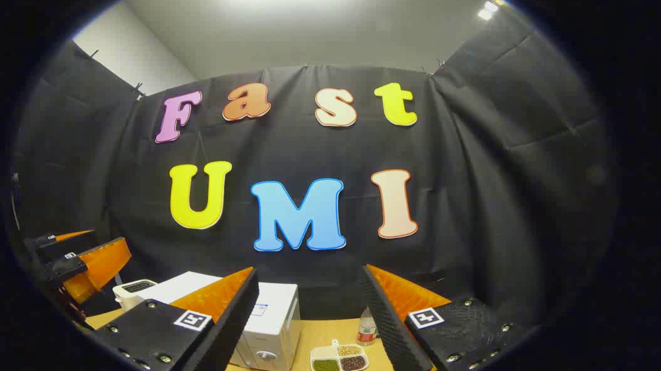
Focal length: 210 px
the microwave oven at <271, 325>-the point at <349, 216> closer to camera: The microwave oven at <271, 325>.
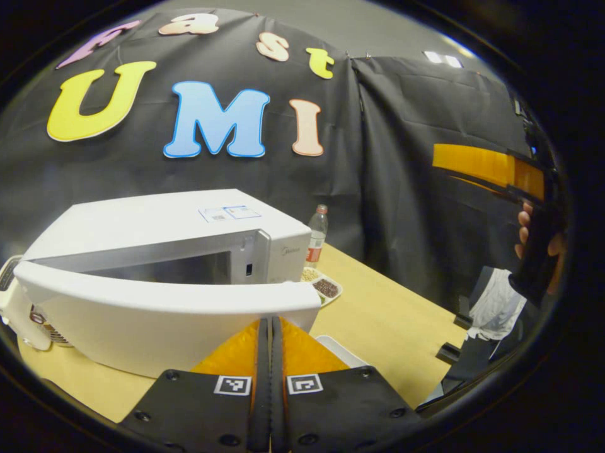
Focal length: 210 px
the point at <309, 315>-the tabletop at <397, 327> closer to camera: The point at <309, 315>.
